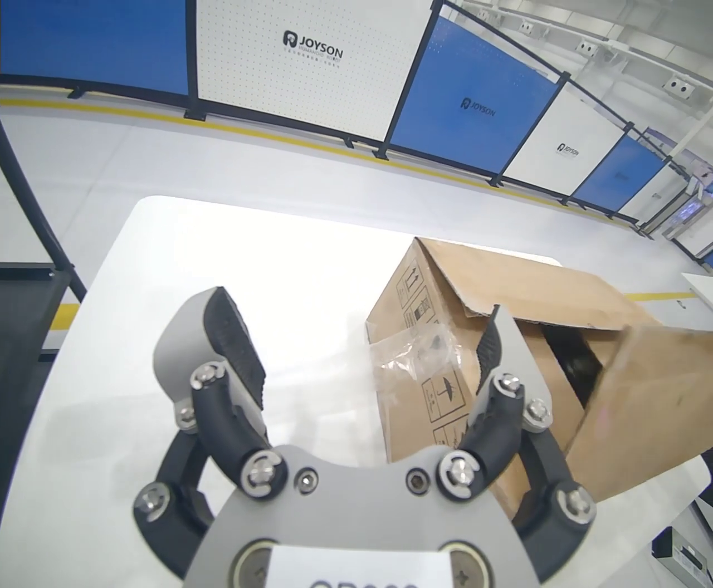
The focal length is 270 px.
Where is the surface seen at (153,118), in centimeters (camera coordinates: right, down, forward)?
(-136.9, -114.9, 163.9)

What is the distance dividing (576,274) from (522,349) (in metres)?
0.326

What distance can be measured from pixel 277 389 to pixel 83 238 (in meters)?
1.252

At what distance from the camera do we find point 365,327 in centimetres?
38.4

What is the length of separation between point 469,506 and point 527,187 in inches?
153.01

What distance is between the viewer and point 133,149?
4.596 feet

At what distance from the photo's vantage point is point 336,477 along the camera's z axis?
6.0 cm

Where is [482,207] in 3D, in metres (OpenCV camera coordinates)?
(1.098, -0.794, 2.409)

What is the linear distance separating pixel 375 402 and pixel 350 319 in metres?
0.120

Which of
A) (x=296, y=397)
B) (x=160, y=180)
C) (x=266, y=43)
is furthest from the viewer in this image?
(x=266, y=43)

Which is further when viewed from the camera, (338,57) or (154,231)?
(338,57)

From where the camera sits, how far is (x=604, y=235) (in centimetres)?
323.8

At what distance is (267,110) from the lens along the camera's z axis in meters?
1.901

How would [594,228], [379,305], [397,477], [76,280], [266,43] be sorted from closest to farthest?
[397,477] < [379,305] < [76,280] < [266,43] < [594,228]

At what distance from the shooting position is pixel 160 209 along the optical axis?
40.2 centimetres

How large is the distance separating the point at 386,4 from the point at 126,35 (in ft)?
5.233

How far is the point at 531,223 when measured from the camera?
259.6 cm

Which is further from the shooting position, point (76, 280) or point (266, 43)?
point (266, 43)

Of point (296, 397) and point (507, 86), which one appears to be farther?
point (507, 86)

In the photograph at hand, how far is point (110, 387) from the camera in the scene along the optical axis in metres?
0.244

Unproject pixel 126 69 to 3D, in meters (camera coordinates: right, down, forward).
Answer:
(-1.473, -1.405, 1.497)

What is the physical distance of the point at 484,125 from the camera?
7.804ft

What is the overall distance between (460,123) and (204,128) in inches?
81.73
